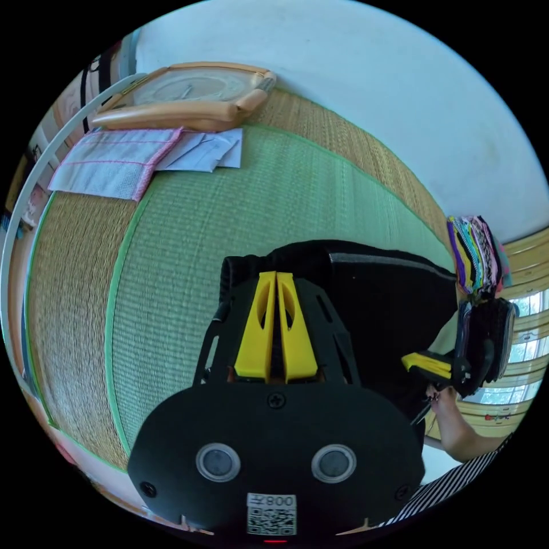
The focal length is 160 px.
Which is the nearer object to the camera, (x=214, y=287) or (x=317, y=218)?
(x=214, y=287)

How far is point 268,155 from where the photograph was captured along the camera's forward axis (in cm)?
23.3

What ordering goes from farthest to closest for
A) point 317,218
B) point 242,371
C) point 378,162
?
point 378,162
point 317,218
point 242,371

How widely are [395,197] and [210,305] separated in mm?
530

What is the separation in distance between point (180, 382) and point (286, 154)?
39.7cm

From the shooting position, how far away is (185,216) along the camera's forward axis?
181 mm

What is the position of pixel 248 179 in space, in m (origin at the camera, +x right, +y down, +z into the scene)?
(-0.044, -0.154, 0.216)

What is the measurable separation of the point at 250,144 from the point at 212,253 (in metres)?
0.214

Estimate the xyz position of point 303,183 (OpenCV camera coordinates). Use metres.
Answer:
(0.047, -0.168, 0.248)

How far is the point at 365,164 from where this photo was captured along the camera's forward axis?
0.326 meters

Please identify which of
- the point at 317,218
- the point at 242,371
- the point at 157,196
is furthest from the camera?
the point at 317,218

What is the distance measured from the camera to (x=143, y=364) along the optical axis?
13.9 cm

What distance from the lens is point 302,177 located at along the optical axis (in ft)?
0.814

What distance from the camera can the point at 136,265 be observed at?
154 mm

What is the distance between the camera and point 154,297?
0.519 ft

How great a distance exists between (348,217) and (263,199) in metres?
0.161

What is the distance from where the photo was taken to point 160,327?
0.512ft

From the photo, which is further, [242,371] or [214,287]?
[214,287]

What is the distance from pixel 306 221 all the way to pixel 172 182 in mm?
213

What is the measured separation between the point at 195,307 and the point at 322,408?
0.172m

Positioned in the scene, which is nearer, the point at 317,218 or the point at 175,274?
the point at 175,274

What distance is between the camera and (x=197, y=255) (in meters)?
0.182

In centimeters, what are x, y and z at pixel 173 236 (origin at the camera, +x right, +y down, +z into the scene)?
(-13.1, -5.5, 17.4)
